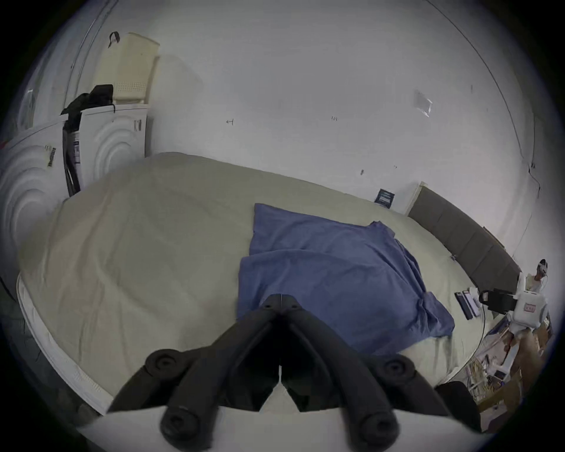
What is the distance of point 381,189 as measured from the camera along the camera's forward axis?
1.182 m

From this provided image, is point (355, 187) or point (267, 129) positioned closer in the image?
point (267, 129)

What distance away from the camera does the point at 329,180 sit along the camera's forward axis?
113.8 centimetres

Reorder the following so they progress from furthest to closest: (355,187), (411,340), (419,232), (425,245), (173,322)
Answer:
(355,187) > (419,232) > (425,245) > (411,340) > (173,322)

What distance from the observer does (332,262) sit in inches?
15.50

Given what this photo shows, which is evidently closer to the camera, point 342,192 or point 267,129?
point 267,129

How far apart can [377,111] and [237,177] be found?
1.052 meters

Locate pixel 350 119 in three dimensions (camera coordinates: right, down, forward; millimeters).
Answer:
(447, -714, 907)

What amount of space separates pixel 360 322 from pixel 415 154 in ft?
4.698

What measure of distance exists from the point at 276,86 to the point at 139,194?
0.947 m

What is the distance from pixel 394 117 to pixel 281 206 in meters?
1.126

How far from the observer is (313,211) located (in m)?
0.665

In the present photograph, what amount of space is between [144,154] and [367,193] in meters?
1.748

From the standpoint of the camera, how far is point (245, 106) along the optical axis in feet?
2.800

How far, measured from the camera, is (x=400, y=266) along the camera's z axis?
466mm

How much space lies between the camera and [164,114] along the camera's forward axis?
807mm

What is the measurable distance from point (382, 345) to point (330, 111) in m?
1.176

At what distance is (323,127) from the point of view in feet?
3.088

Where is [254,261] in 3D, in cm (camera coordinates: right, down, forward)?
(-5.6, 7.0, 33.1)

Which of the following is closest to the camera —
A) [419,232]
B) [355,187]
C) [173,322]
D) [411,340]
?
[173,322]

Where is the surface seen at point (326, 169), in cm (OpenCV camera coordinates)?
(30.4, -40.2, 109.3)

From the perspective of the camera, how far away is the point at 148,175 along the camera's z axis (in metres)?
0.551

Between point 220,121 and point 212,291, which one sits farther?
point 220,121
